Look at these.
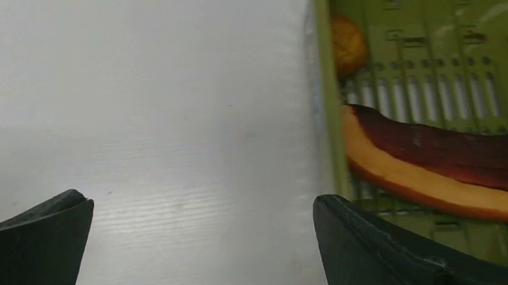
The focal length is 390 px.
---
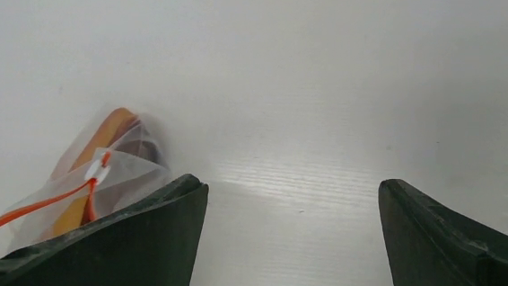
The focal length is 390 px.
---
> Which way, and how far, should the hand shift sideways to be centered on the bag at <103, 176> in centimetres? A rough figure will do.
left: 19
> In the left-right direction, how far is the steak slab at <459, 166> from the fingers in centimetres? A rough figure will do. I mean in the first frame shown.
right: 23
